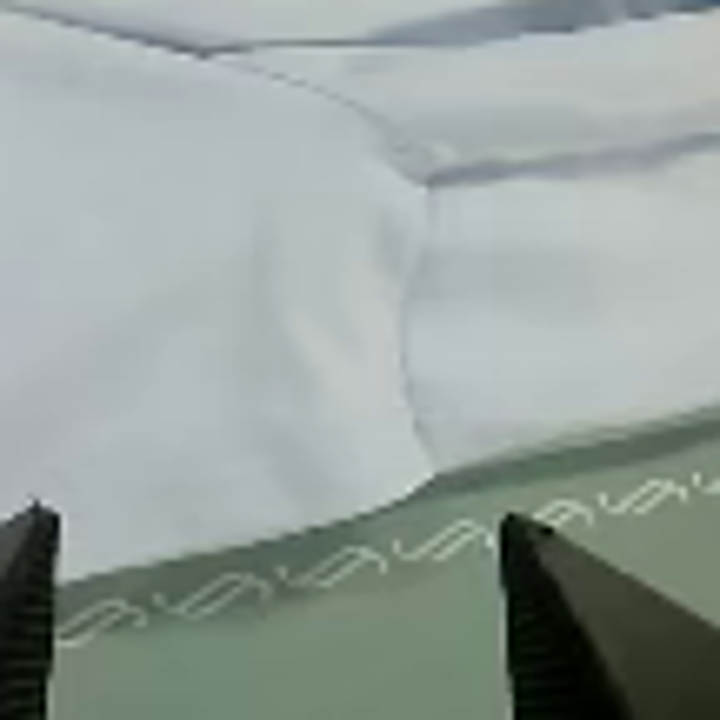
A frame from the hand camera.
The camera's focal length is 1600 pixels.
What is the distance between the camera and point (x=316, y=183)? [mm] ~434 mm
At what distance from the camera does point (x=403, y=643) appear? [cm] ~43.6 cm
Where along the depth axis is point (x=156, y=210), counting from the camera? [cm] ~41.2 cm
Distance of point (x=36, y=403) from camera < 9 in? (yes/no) no
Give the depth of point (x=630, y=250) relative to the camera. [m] ~0.481 m
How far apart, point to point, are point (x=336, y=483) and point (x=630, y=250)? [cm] ~12.1 cm
